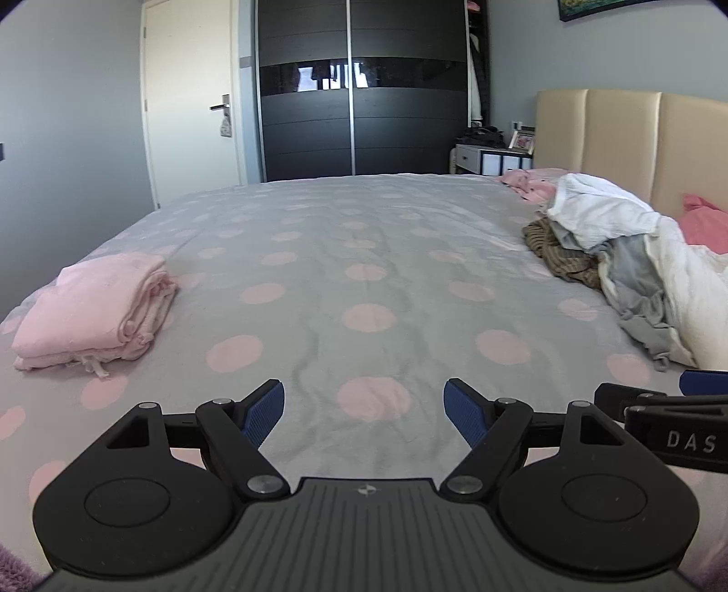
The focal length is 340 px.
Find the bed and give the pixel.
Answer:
(364, 255)

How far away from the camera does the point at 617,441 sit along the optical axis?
2.55 inches

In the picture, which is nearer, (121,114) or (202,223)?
(202,223)

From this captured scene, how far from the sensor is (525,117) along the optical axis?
5.945 feet

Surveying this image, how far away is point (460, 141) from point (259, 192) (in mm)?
1625

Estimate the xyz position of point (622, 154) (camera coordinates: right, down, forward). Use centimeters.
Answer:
(101.8, -59.7, 96.4)

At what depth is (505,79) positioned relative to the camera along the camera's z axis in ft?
6.37

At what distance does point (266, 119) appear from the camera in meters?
2.25

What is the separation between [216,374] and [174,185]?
269.6 centimetres

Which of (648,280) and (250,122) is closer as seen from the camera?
(648,280)

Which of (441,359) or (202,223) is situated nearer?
(441,359)

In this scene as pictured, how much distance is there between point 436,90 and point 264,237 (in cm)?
218.6

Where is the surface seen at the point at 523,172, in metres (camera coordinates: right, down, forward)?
(0.718, -0.601, 1.346)

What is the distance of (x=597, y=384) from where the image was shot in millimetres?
319

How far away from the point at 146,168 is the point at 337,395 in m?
2.85

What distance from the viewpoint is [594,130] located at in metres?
1.10

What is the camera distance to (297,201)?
1.13 metres

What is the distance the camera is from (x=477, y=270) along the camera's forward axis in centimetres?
59.8
